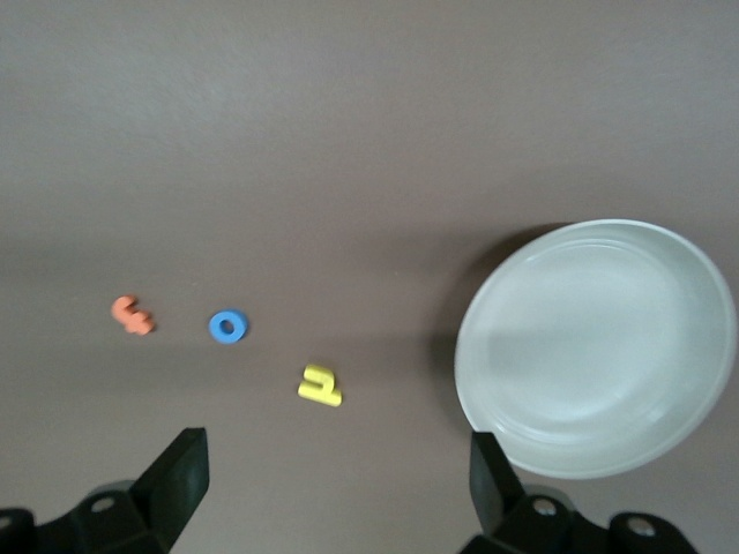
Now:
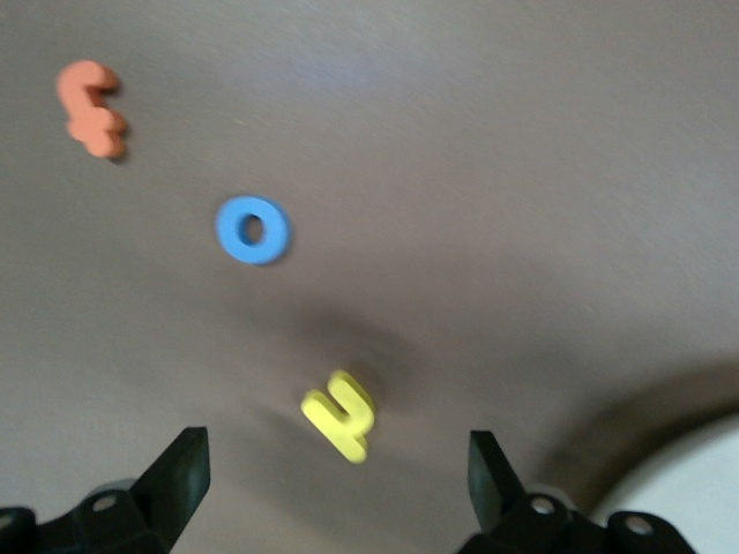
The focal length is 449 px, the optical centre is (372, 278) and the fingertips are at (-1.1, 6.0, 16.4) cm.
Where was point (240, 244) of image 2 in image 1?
[225, 335]
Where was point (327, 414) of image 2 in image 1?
[311, 390]
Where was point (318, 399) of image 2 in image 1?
[303, 385]
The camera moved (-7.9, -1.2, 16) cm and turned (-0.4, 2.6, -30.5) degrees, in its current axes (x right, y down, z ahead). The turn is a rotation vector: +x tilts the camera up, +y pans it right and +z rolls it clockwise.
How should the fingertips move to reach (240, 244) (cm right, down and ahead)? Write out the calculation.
Match in image 1: (225, 335)
Lens distortion: small
Corrected for the turn = (225, 335) rotated by (0.4, -2.6, 30.5) degrees = (195, 244)
Disparity in x = 195 - 240 = -45 px
Pixels from centre = 195 - 372 = -177 px
Depth = (focal length * move right - pixels from centre * move ahead) / disparity = (449 * (-7.9) - (-177) * 16) / (-45) = (-3547.1 - (-2832)) / (-45) = -715.1 / (-45) = 15.9 cm
Right of the camera = (x - centre x) * depth / focal length = (240 - 372) * 15.9 / 449 = -4.7 cm
Down from the camera = (y - centre y) * depth / focal length = (244 - 278) * 15.9 / 449 = -1.2 cm
From the fingertips = (right, down, depth) - fingertips = (-4.7, -1.2, 15.9) - (-1.1, 6.0, 16.4) = (-3.6, -7.2, -0.5) cm
Between the fingers? no
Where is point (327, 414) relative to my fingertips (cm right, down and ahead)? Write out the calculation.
Match in image 1: (311, 390)
Lens distortion: small
Corrected for the turn = (311, 390) rotated by (0.4, -2.6, 30.5) degrees = (243, 336)
Disparity in x = 243 - 327 = -84 px
Pixels from centre = 243 - 372 = -129 px
Depth = (focal length * move right - pixels from centre * move ahead) / disparity = (449 * (-7.9) - (-129) * 16) / (-84) = (-3547.1 - (-2064)) / (-84) = -1483.1 / (-84) = 17.7 cm
Right of the camera = (x - centre x) * depth / focal length = (327 - 372) * 17.7 / 449 = -1.8 cm
Down from the camera = (y - centre y) * depth / focal length = (414 - 278) * 17.7 / 449 = 5.4 cm
From the fingertips = (right, down, depth) - fingertips = (-1.8, 5.4, 17.7) - (-1.1, 6.0, 16.4) = (-0.7, -0.6, 1.3) cm
Between the fingers? maybe
